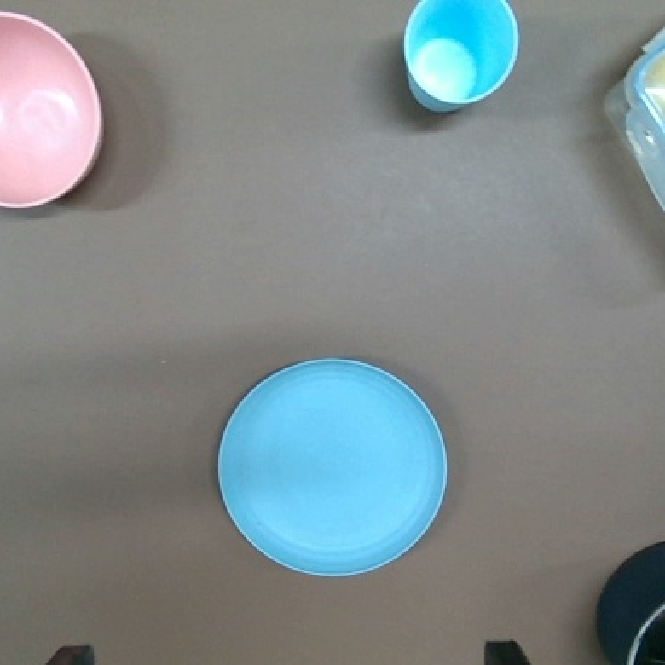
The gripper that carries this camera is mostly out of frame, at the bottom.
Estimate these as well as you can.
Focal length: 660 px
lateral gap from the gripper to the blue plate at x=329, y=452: 0.9 cm to the right.
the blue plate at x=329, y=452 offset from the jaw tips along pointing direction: 44.2 cm.
